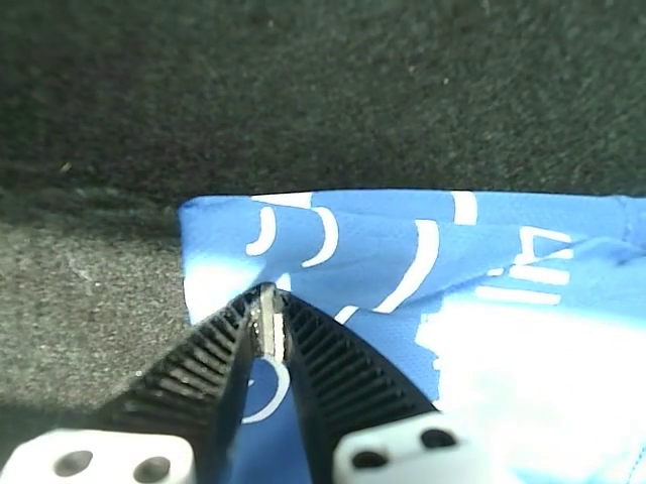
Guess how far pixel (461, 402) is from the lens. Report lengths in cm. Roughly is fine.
about 14 centimeters

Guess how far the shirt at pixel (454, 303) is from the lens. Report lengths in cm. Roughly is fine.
about 12 centimeters

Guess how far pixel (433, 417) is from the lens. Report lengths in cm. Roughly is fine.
about 8 centimeters

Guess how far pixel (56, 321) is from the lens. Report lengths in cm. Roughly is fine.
about 13 centimeters

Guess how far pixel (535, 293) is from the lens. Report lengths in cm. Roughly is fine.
about 12 centimeters

